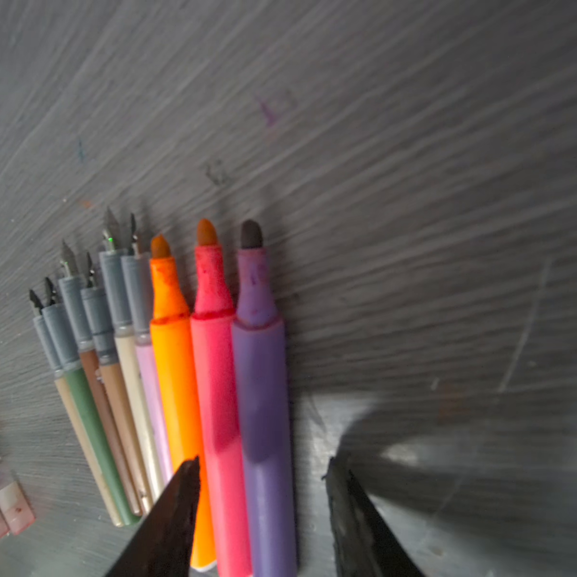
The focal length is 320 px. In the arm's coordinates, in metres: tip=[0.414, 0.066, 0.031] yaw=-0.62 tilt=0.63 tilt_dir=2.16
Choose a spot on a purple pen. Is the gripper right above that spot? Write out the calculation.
Purple pen: pixel (257, 329)
Spot straight below the gripper: (266, 470)
Gap right in the picture ≈ -0.003 m
Gap up in the picture ≈ 0.042 m
Picture right, in the arm's axes = (cos(yaw), sin(yaw)) = (cos(-0.62), sin(-0.62)) = (0.814, -0.581)
Picture up, in the arm's axes = (-sin(yaw), cos(yaw)) = (0.581, 0.814)
Move = gap right × picture right + gap up × picture up = -0.003 × (0.814, -0.581) + 0.042 × (0.581, 0.814) = (0.022, 0.036) m
Goal = tip + move = (0.414, 0.066) + (0.022, 0.036) = (0.436, 0.102) m
Length of the move = √(0.022² + 0.036²) = 0.042 m
Lined up (within 0.02 m)? 0.042 ≥ 0.02, so no
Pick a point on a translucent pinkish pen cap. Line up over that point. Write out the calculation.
Translucent pinkish pen cap: pixel (11, 499)
Spot straight below the gripper: (266, 470)
Gap right in the picture ≈ -0.246 m
Gap up in the picture ≈ -0.147 m
Picture right, in the arm's axes = (cos(yaw), sin(yaw)) = (cos(-0.62), sin(-0.62)) = (0.814, -0.581)
Picture up, in the arm's axes = (-sin(yaw), cos(yaw)) = (0.581, 0.814)
Move = gap right × picture right + gap up × picture up = -0.246 × (0.814, -0.581) + (-0.147) × (0.581, 0.814) = (-0.286, 0.023) m
Goal = tip + move = (0.414, 0.066) + (-0.286, 0.023) = (0.128, 0.089) m
Length of the move = √((-0.286)² + 0.023²) = 0.287 m
Lined up to begin with (within 0.02 m)? 0.287 ≥ 0.02, so no
